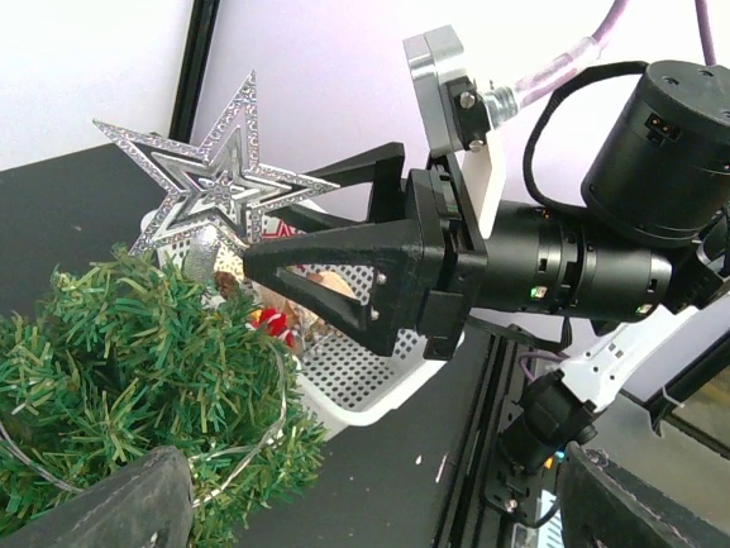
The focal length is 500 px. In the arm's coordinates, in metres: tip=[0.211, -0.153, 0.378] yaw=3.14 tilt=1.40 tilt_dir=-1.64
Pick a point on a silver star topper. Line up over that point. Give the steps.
Silver star topper: at (219, 189)
Going straight down, the gripper lands: below the image
Offset right in the image ≈ -0.061 m
Offset up in the image ≈ 0.130 m
Image right, in the arm's axes = (cos(yaw), sin(yaw)) = (cos(3.14), sin(3.14)) = (-1.000, 0.002)
Image up, in the arm's axes = (-sin(yaw), cos(yaw)) = (-0.002, -1.000)
Move = offset right × image right + offset up × image up = -0.061 × (-1.000, 0.002) + 0.130 × (-0.002, -1.000) = (0.061, -0.130) m
New position = tip + move = (0.211, -0.153) + (0.061, -0.130) = (0.272, -0.283) m
Distance to move = √(0.061² + (-0.130)²) = 0.144 m
Lined up before moving (within 0.02 m)? 0.144 ≥ 0.02, so no
